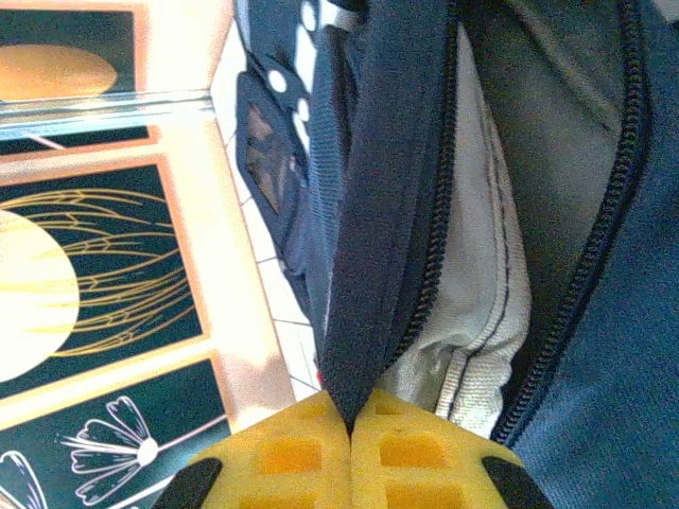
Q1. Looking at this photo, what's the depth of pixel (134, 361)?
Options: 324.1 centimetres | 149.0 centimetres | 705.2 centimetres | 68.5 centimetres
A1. 68.5 centimetres

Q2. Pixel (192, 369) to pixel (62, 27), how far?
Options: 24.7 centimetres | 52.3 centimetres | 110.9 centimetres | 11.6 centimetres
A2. 52.3 centimetres

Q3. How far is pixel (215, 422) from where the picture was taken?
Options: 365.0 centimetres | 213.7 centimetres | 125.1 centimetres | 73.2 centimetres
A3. 73.2 centimetres

